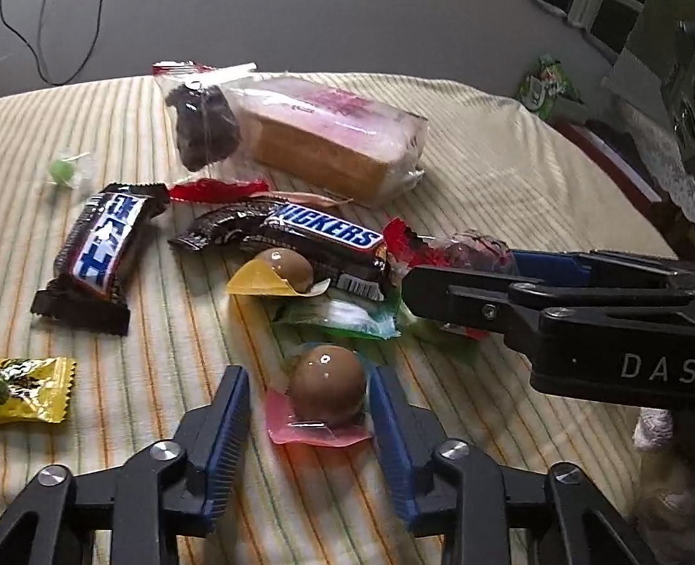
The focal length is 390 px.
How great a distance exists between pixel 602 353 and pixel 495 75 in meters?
0.923

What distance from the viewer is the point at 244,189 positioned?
18.5cm

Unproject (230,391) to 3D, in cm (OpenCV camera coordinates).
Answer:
(-3.2, 3.0, 10.2)

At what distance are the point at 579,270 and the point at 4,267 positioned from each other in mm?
258

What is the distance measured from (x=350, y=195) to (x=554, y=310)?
14.2 cm

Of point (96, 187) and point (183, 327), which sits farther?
point (96, 187)

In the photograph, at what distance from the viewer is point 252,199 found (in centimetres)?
17.8

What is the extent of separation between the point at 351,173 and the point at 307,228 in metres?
0.054

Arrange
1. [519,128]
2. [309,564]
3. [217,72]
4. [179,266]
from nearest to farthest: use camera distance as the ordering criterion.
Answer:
[309,564] < [179,266] < [217,72] < [519,128]

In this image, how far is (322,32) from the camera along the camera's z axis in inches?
23.13

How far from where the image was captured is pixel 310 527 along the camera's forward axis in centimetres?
10.1

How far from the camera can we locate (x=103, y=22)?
0.418 meters

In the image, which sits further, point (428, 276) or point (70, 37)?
point (70, 37)

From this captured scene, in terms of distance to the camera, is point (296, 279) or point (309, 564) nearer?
point (309, 564)

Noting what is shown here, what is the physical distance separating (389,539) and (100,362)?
113 mm

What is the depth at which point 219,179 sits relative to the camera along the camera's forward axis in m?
0.179

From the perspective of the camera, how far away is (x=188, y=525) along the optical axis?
6.3cm

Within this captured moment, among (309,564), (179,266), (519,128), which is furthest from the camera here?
(519,128)

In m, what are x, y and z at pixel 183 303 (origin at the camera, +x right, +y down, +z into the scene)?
(-0.063, 0.008, 0.142)

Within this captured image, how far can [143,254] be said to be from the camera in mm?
152

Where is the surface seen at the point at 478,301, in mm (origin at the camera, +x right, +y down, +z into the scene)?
(41, 6, 116)

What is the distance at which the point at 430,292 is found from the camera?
0.436 ft

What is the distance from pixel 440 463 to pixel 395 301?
89 millimetres
